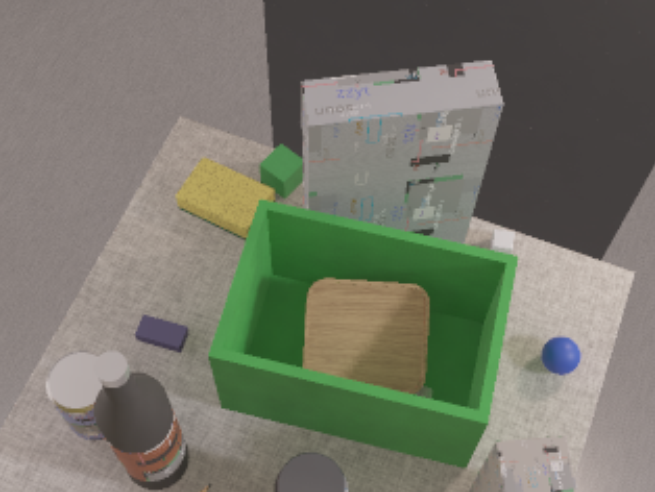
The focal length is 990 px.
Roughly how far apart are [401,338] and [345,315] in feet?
0.234

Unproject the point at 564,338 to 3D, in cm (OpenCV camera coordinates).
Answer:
(28.6, 11.2, 120.0)

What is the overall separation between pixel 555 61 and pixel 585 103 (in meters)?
0.094

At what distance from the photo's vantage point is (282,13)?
63.90 inches

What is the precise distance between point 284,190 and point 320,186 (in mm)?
211

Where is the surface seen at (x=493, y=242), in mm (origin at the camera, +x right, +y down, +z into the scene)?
(213, -4, 1279)

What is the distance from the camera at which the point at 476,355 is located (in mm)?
1231

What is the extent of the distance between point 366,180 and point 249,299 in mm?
194

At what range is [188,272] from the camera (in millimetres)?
1284

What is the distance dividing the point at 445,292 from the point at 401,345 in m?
0.094

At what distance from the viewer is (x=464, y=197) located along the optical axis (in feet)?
3.872

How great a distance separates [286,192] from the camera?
4.355ft

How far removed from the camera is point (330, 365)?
1148 mm

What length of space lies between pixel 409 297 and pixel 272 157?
0.291 m

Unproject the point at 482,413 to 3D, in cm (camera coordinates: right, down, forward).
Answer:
(16.0, 17.3, 102.1)

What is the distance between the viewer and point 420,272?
3.849ft

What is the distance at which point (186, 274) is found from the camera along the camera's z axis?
1.282 metres

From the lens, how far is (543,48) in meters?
1.462
